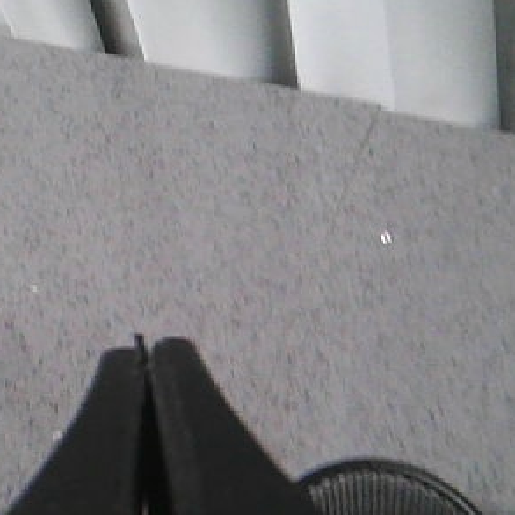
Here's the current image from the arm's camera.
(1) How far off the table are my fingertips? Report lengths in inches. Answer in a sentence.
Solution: The tips are 12 in up.
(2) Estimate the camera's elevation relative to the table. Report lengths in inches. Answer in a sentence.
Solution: The camera is at 16 in.
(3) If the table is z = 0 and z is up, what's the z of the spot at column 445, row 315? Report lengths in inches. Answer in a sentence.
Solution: It's 0 in up.
